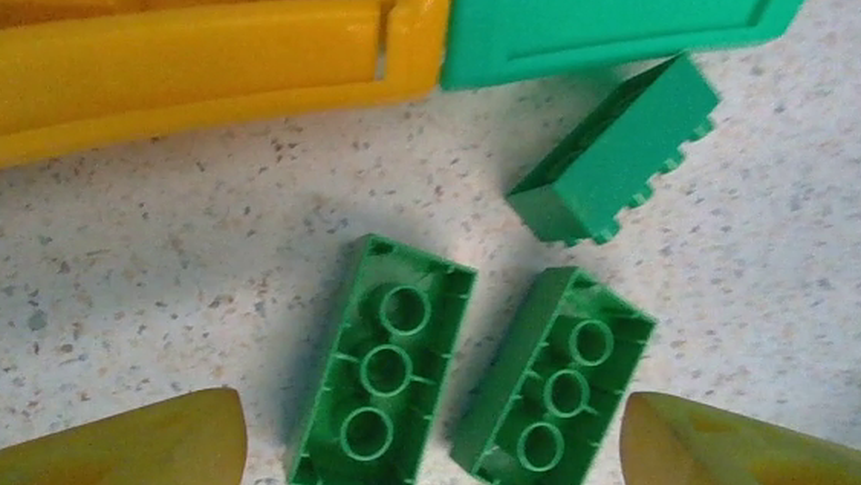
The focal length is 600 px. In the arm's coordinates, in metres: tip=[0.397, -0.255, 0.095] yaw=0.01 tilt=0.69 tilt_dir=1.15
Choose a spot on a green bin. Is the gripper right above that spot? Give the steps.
Green bin: at (623, 6)
Going straight down, the gripper lands at: (357, 376)
Offset right in the picture: about 0.066 m
Offset up in the picture: about 0.096 m
Picture right, in the arm's axes = (cos(yaw), sin(yaw)) = (cos(0.01), sin(0.01)) = (1.000, 0.010)
Picture up, in the arm's axes = (-sin(yaw), cos(yaw)) = (-0.010, 1.000)
Move = offset right * picture right + offset up * picture up = 0.066 * (1.000, 0.010) + 0.096 * (-0.010, 1.000) = (0.065, 0.097) m
Goal = tip + move = (0.397, -0.255) + (0.065, 0.097) = (0.462, -0.158) m
Distance to move = sqrt(0.065^2 + 0.097^2) = 0.117 m
Lined up (within 0.02 m)? 0.117 >= 0.02, so no
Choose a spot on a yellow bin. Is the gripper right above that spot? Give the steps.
Yellow bin: at (164, 69)
Going straight down, the gripper lands at: (357, 376)
Offset right in the picture: about -0.046 m
Offset up in the picture: about 0.067 m
Picture right, in the arm's axes = (cos(yaw), sin(yaw)) = (cos(0.01), sin(0.01)) = (1.000, 0.010)
Picture up, in the arm's axes = (-sin(yaw), cos(yaw)) = (-0.010, 1.000)
Move = offset right * picture right + offset up * picture up = -0.046 * (1.000, 0.010) + 0.067 * (-0.010, 1.000) = (-0.047, 0.067) m
Goal = tip + move = (0.397, -0.255) + (-0.047, 0.067) = (0.350, -0.188) m
Distance to move = sqrt((-0.047)^2 + 0.067^2) = 0.082 m
Lined up (within 0.02 m)? 0.082 >= 0.02, so no
